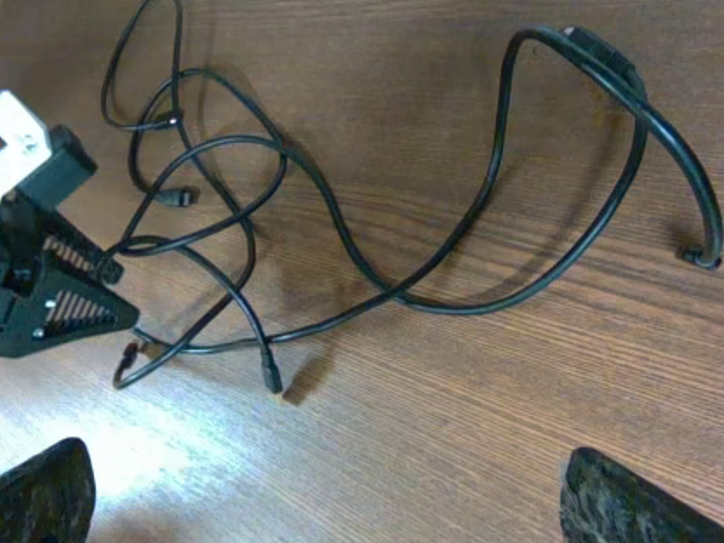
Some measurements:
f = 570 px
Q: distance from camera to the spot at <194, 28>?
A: 0.545 metres.
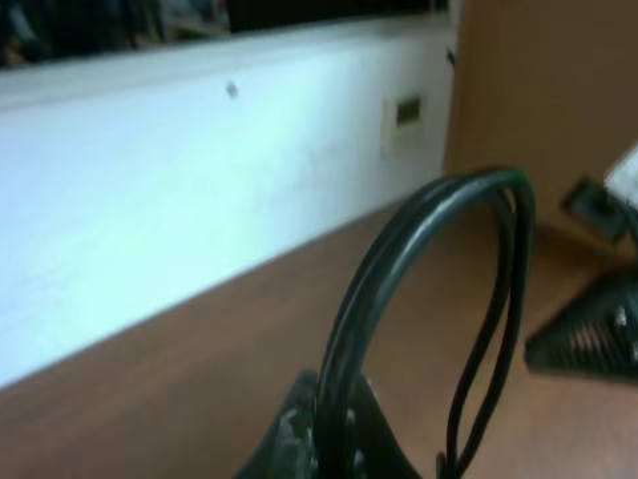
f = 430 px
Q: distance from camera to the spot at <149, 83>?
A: 0.580 metres.
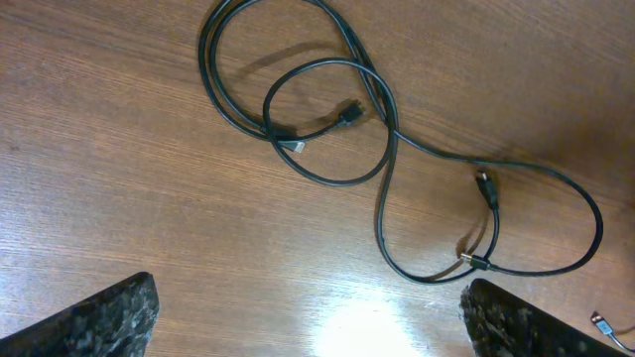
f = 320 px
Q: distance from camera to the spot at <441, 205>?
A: 0.375 metres.
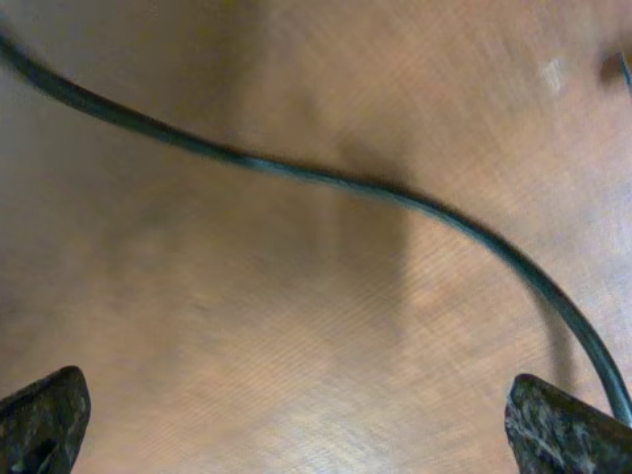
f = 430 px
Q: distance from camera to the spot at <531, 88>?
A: 0.139 metres.
